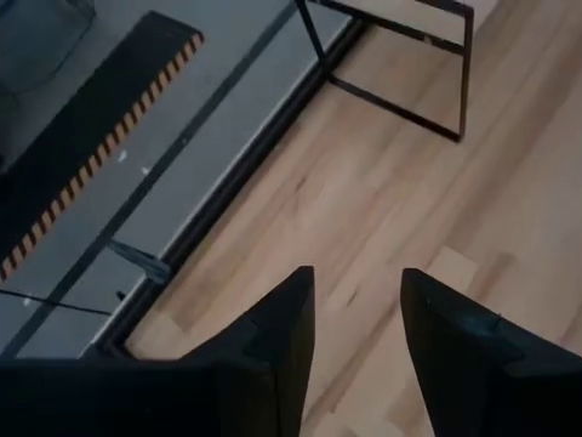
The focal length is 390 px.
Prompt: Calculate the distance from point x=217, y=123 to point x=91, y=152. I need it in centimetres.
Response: 67.1 centimetres

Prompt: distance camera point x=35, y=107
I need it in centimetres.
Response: 227.6 centimetres

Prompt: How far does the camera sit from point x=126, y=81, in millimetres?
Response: 2078 millimetres

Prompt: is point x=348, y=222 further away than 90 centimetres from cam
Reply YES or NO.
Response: NO

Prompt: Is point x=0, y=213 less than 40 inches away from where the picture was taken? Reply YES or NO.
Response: NO

